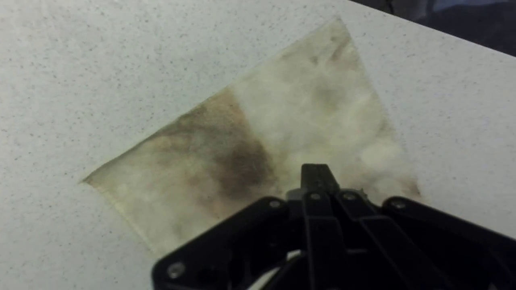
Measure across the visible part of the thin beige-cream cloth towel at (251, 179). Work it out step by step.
Real span ≈ 29.3 cm
Edge pixels: (145, 241), (382, 105)
Span in the image = √((382 - 145)² + (241 - 105)²) = 273 px
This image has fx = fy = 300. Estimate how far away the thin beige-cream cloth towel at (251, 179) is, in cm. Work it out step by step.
Distance from the camera = focal length × real span / span in the image = 300 × 29.3 / 273 = 32.2 cm
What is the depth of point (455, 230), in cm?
10.3
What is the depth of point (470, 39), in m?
1.25
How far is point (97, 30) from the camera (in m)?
0.26
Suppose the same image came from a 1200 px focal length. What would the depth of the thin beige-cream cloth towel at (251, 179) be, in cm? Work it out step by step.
Distance from the camera = focal length × real span / span in the image = 1200 × 29.3 / 273 = 128.8 cm
